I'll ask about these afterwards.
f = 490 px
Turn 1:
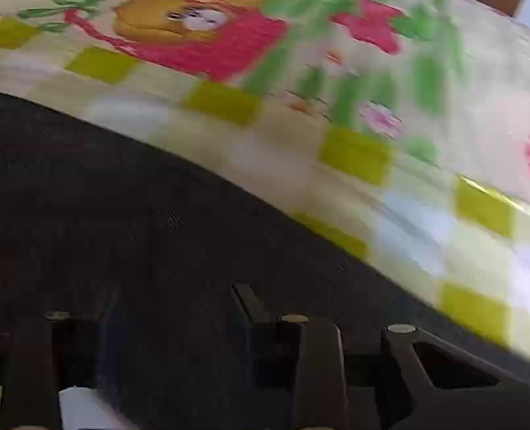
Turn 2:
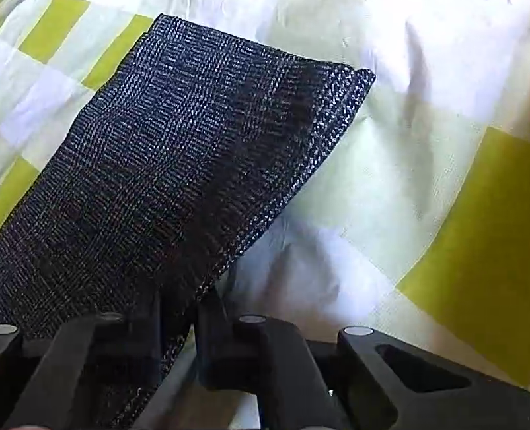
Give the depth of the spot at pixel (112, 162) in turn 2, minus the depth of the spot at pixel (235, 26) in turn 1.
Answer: -32.4 cm.
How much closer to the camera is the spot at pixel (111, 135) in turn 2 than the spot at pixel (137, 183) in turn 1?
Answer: 10.8 cm.
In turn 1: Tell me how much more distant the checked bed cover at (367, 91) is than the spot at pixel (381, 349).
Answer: 35.5 cm.
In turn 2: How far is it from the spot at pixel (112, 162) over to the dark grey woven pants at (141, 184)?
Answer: 2.1 cm.
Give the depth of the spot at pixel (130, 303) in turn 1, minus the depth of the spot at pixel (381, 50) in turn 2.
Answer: 6.9 cm.
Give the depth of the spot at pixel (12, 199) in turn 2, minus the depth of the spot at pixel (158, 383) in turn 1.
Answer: 3.6 cm.
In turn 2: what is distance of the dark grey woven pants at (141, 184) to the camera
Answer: 16.2 cm.
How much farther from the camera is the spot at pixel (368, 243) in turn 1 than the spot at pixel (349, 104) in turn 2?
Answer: 17.2 cm.
